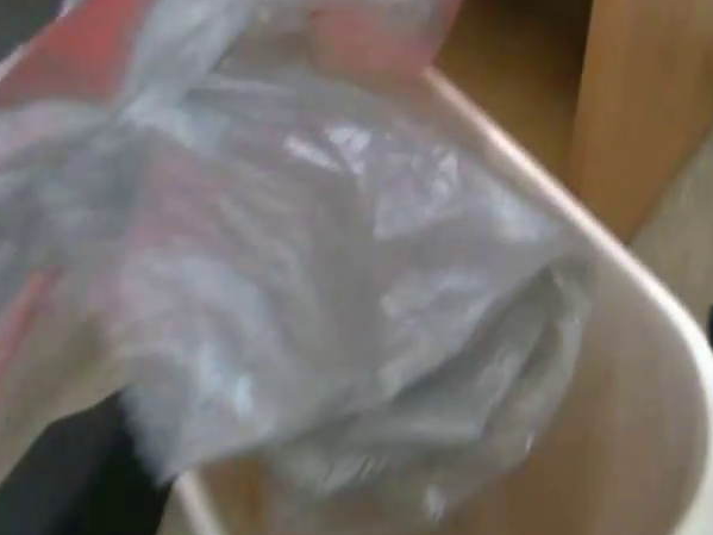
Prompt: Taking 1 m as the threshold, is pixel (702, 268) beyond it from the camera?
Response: no

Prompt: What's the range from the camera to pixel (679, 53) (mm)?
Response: I'd estimate 450 mm.

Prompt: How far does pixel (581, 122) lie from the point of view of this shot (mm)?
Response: 397 mm.

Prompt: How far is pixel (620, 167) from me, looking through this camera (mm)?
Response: About 463 mm.

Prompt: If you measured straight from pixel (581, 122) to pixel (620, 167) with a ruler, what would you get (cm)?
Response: It comes to 9.1 cm.

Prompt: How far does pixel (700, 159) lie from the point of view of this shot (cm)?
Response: 58.7 cm, roughly.

